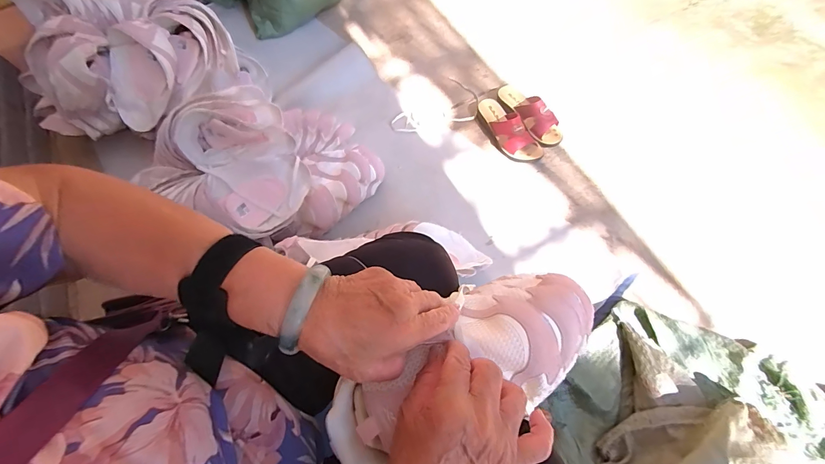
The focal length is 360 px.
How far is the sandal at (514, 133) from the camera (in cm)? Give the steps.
Edges: (484, 98), (529, 161)
Real span ~ 20.5 cm
Apparent span = sqrt((529 - 484)**2 + (161 - 98)**2) = 77 px
Depth = focal length * real span / apparent span = 360 * 20.5 / 77 = 95.8 cm
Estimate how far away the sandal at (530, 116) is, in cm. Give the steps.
Edges: (507, 84), (560, 143)
Real span ~ 21.5 cm
Apparent span = sqrt((560 - 507)**2 + (143 - 84)**2) = 79 px
Depth = focal length * real span / apparent span = 360 * 21.5 / 79 = 98.0 cm
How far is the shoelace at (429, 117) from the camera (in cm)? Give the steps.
Edges: (393, 118), (479, 100)
Real span ~ 25.0 cm
Apparent span = sqrt((479 - 393)**2 + (118 - 100)**2) = 88 px
Depth = focal length * real span / apparent span = 360 * 25.0 / 88 = 102.3 cm
